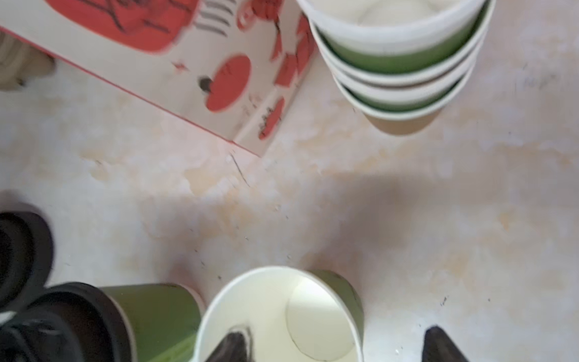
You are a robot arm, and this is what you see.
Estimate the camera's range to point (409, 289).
Roughly 25.9 cm.

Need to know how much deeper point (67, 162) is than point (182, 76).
Roughly 21.0 cm.

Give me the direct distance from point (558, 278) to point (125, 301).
Roughly 29.3 cm.

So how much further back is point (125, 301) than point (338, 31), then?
Roughly 11.6 cm.

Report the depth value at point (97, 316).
Roughly 21.5 cm.

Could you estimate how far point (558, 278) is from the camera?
Roughly 22.6 cm.

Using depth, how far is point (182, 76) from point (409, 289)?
Roughly 21.1 cm.

